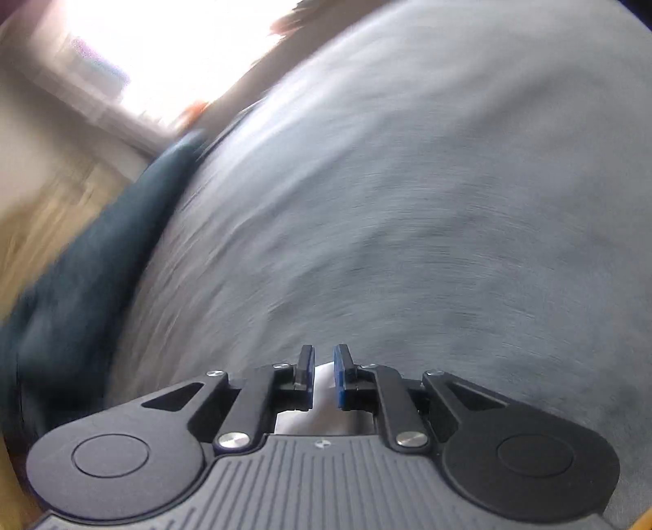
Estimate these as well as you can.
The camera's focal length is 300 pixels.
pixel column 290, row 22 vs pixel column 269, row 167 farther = pixel column 290, row 22
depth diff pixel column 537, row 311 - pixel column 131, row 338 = -504mm
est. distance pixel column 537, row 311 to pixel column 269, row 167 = 470mm
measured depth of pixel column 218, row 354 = 322mm
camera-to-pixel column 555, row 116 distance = 168mm
